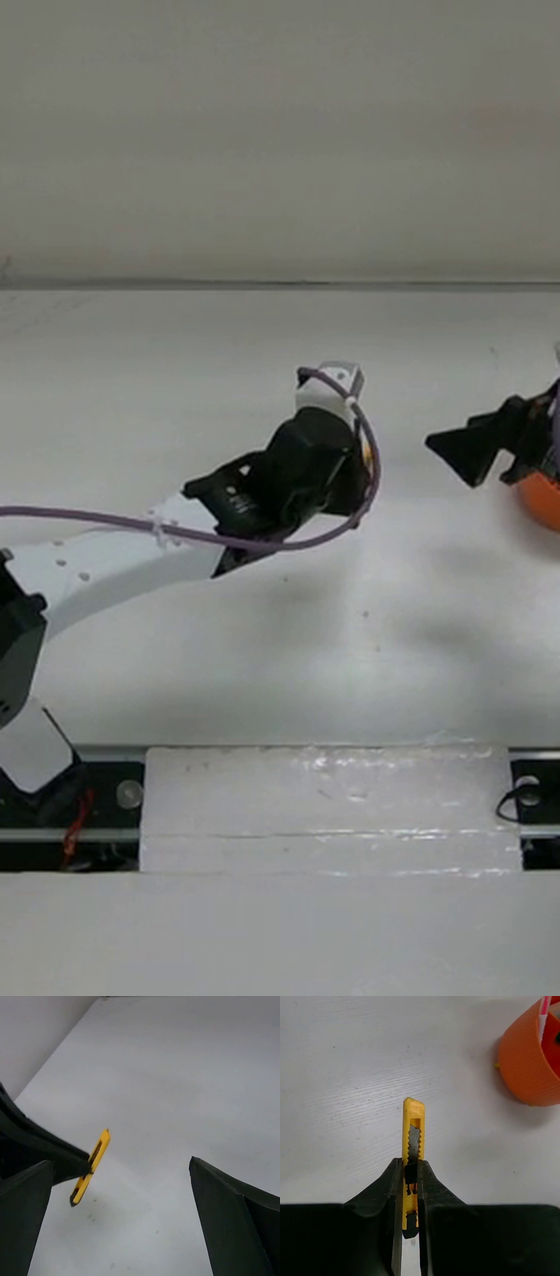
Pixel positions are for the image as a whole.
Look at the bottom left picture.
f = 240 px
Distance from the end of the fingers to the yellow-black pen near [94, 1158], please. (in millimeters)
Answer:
103
